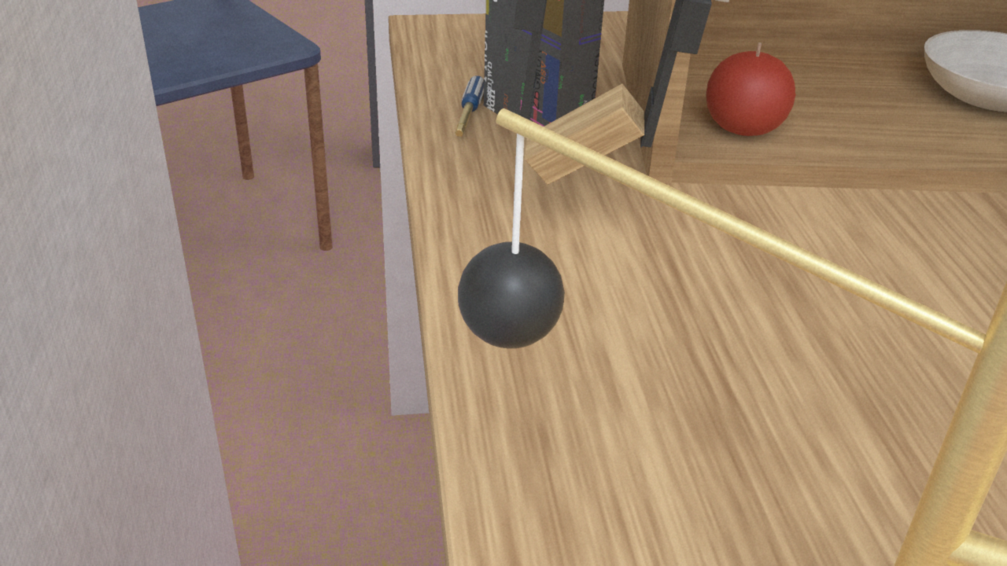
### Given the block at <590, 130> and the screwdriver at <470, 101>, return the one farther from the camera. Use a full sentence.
Depth comparison of the block at <590, 130> and the screwdriver at <470, 101>: the farther is the screwdriver.

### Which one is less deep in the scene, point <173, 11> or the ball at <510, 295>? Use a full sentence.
Comparing how far point <173, 11> and the ball at <510, 295> are from the camera, the nearer is the ball at <510, 295>.

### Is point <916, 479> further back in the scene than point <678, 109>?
no

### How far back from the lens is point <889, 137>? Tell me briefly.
Point <889, 137> is at a depth of 783 millimetres.

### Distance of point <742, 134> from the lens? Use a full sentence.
From the viewpoint of this photo, point <742, 134> is 764 millimetres away.

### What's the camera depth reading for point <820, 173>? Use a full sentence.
By my estimate, point <820, 173> is 743 millimetres from the camera.

